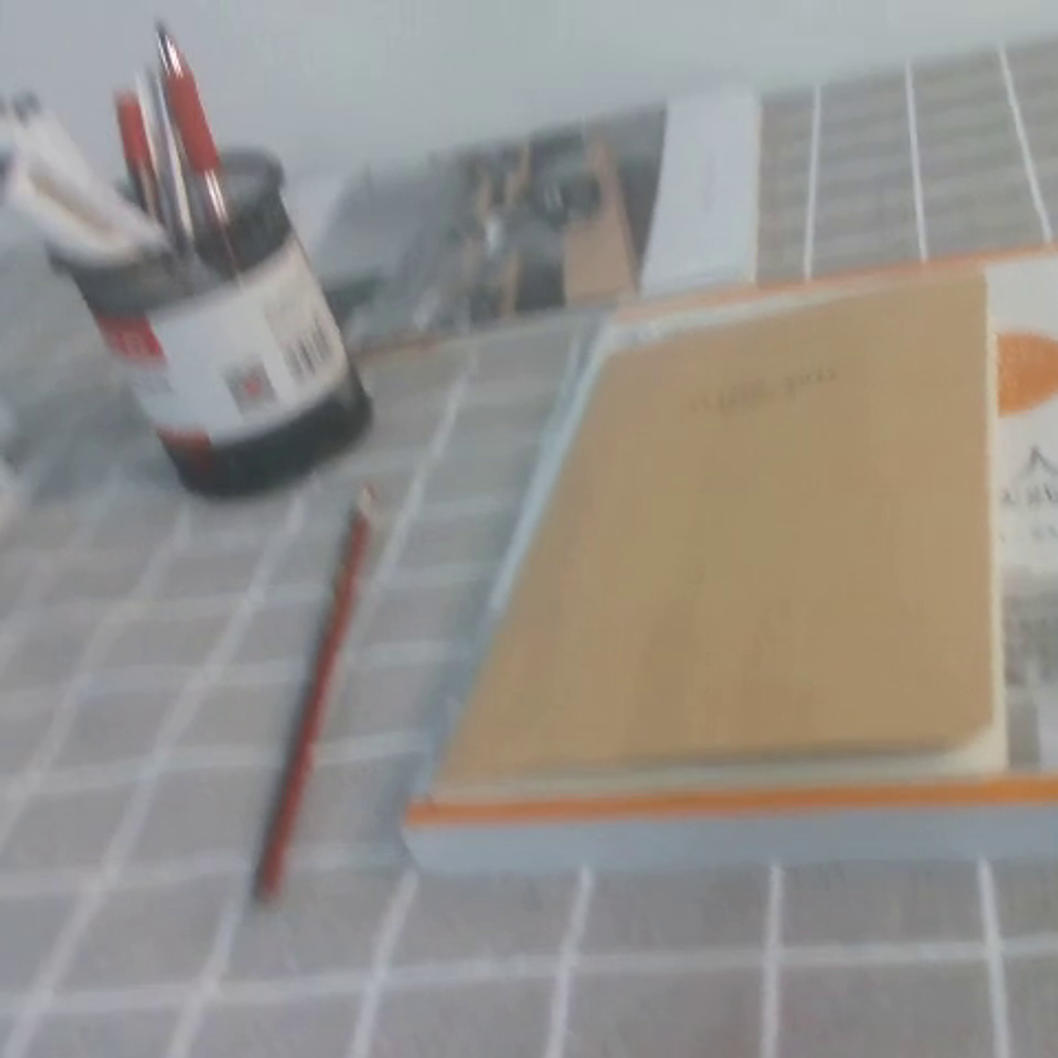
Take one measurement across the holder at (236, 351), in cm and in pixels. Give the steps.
Physical size: about 7.9 cm
Edge pixels: (131, 389), (316, 284)
Size in the image = sqrt((316 - 131)^2 + (389 - 284)^2) = 213 px
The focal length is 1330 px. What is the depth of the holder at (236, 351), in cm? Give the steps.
Distance = focal length * physical size / size in the image = 1330 * 7.9 / 213 = 49.3 cm
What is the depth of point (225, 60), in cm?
78.2
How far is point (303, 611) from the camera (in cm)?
45.1
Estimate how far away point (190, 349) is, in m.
0.49
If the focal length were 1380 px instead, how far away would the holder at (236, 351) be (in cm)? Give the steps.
Distance = focal length * physical size / size in the image = 1380 * 7.9 / 213 = 51.2 cm
